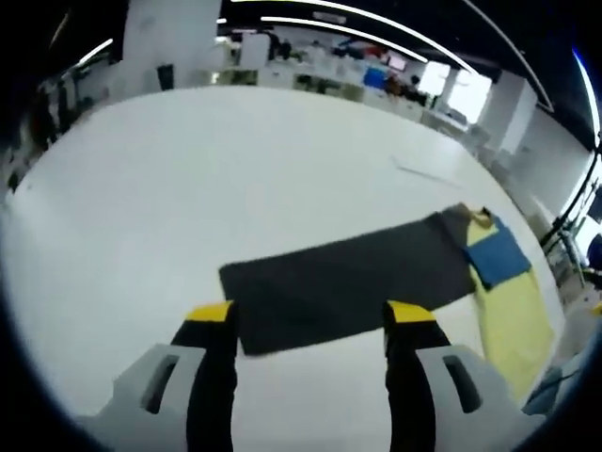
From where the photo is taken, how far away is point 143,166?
9.97 inches

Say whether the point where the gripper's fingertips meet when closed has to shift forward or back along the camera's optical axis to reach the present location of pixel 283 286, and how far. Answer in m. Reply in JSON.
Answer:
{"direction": "forward", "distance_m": 0.049}

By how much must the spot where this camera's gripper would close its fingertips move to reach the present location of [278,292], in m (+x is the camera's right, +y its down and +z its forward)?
(-0.024, 0.014, 0.045)

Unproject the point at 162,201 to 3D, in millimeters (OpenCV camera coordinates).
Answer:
(-193, -24, 211)

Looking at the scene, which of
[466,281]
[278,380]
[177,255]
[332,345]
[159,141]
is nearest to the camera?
[278,380]

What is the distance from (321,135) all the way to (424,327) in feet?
1.41

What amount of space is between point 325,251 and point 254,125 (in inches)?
13.67

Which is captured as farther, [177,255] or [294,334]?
[177,255]

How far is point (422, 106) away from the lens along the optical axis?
188.6 cm

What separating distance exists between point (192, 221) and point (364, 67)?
7.973ft

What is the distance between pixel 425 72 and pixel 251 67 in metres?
5.00

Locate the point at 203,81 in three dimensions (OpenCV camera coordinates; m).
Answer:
(-1.298, -1.710, 1.764)

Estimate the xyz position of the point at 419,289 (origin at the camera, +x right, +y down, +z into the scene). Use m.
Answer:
(0.126, 0.079, 0.194)

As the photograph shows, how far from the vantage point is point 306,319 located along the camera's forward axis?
0.16m

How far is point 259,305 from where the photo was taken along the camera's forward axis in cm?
15.7

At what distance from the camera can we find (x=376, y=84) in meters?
1.83

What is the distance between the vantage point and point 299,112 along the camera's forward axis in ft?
1.72

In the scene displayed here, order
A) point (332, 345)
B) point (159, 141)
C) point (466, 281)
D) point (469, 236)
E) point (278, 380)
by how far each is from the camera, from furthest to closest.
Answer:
1. point (159, 141)
2. point (469, 236)
3. point (466, 281)
4. point (332, 345)
5. point (278, 380)

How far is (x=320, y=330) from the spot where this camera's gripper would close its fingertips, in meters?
0.05

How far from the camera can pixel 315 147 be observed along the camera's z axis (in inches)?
14.76

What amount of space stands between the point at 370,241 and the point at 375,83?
2.37m

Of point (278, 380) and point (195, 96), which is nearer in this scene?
point (278, 380)

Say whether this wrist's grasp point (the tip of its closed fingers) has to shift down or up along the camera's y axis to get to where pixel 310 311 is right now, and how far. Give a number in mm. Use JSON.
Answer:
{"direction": "down", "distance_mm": 29}

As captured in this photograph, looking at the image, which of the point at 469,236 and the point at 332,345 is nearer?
the point at 332,345

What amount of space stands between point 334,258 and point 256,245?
82mm

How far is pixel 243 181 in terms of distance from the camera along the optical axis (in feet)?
0.87

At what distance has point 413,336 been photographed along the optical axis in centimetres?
6.3
